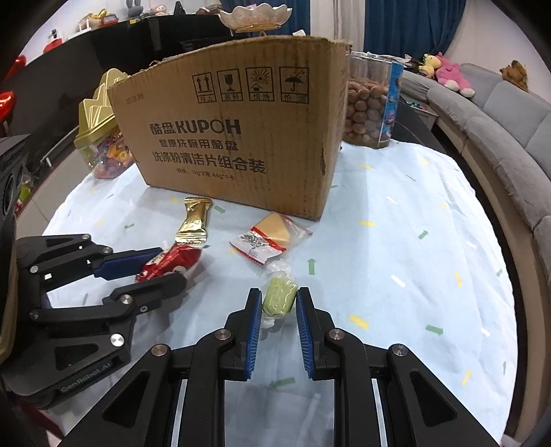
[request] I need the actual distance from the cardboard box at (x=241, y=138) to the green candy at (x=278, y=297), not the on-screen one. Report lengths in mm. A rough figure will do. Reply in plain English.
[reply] A straight line from the cardboard box at (x=241, y=138) to the green candy at (x=278, y=297) would be 114 mm long.
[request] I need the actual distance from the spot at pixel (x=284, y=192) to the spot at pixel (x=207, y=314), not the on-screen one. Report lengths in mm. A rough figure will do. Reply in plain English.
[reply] A straight line from the spot at pixel (x=284, y=192) to the spot at pixel (x=207, y=314) would be 115 mm long.
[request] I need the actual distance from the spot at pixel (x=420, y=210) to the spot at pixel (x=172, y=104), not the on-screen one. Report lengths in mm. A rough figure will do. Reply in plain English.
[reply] A straight line from the spot at pixel (x=420, y=210) to the spot at pixel (x=172, y=104) would be 262 mm long.
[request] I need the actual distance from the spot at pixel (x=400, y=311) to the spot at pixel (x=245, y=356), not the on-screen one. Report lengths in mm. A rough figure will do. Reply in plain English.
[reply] A straight line from the spot at pixel (x=400, y=311) to the spot at pixel (x=245, y=356) would be 122 mm long.
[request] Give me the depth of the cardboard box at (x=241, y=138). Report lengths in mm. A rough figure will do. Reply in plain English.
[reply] Seen from the camera, the cardboard box at (x=241, y=138) lies at a depth of 143 mm.
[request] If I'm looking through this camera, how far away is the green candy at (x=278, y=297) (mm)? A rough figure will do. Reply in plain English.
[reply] The range from the camera to the green candy at (x=278, y=297) is 118 mm.
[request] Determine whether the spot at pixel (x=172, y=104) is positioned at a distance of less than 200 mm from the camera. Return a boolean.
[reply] true
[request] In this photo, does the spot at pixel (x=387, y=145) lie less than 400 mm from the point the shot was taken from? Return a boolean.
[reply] true
